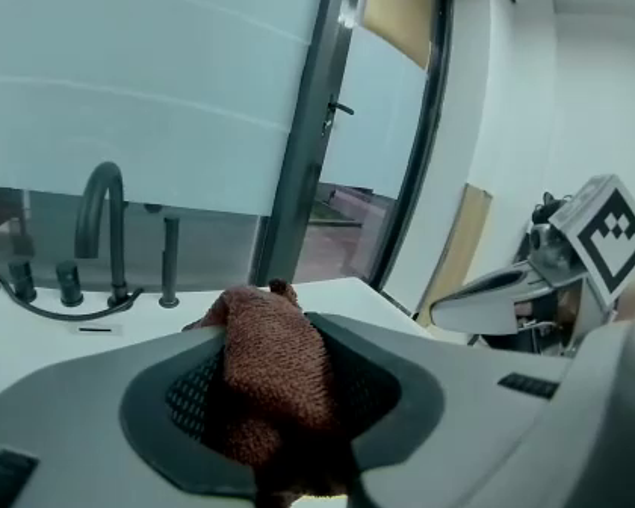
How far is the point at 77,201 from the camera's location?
1.748ft

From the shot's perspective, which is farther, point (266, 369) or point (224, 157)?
point (224, 157)

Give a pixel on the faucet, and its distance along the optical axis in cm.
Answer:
[88,221], 15.6 cm

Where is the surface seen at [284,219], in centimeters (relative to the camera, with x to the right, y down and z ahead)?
(-14.3, -15.0, 100.2)

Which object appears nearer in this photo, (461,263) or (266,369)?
(266,369)

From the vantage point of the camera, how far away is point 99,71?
1.226 feet

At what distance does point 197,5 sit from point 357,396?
1.04 meters

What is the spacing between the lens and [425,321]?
1.59 meters

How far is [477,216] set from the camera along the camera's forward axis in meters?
1.47

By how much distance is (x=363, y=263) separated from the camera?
1.61 meters

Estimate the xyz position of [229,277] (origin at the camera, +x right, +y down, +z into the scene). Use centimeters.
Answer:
(-43.8, 12.8, 109.7)

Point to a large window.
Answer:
(139,53)

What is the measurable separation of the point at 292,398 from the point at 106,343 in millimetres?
496

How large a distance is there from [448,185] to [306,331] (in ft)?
5.00

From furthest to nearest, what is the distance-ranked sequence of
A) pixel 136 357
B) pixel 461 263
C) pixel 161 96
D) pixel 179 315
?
pixel 461 263 > pixel 161 96 > pixel 179 315 > pixel 136 357

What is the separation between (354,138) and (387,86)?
1.200ft

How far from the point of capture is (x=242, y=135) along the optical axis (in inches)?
30.23

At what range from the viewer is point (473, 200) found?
133.1cm

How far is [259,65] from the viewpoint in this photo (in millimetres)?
660
